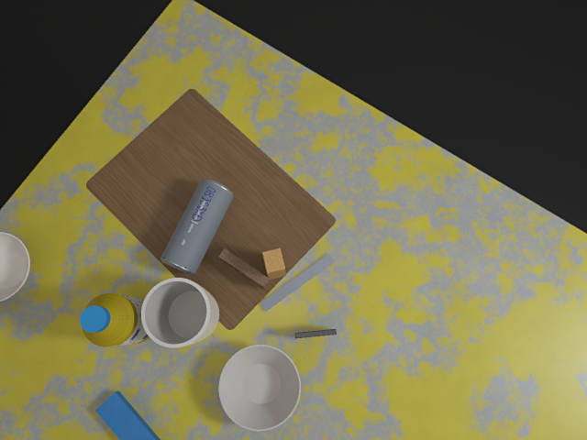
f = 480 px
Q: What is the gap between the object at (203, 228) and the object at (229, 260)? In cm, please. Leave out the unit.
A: 2
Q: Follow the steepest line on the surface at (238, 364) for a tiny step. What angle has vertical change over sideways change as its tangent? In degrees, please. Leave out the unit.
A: 56
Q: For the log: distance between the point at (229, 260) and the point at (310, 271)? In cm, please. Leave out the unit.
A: 12
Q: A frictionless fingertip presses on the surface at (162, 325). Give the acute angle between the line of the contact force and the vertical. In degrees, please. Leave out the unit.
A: 87
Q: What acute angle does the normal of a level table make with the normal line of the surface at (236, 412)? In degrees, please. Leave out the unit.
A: 56
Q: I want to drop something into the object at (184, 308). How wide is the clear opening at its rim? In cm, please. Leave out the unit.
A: 8
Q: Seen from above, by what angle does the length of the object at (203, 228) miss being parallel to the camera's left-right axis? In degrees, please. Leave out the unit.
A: 66
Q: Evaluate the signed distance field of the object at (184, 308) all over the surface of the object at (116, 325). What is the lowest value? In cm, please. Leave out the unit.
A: 1
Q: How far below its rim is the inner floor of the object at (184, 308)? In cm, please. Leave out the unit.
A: 10
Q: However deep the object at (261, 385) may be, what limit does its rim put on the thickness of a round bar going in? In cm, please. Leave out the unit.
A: 10
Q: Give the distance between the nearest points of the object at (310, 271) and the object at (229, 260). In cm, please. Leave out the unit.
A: 1
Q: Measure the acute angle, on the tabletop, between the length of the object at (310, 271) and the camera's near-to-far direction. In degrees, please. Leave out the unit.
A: 53
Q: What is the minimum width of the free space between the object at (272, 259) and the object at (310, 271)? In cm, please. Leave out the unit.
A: 1
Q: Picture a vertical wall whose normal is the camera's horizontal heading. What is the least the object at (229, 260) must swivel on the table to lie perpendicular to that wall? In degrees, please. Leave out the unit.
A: 58
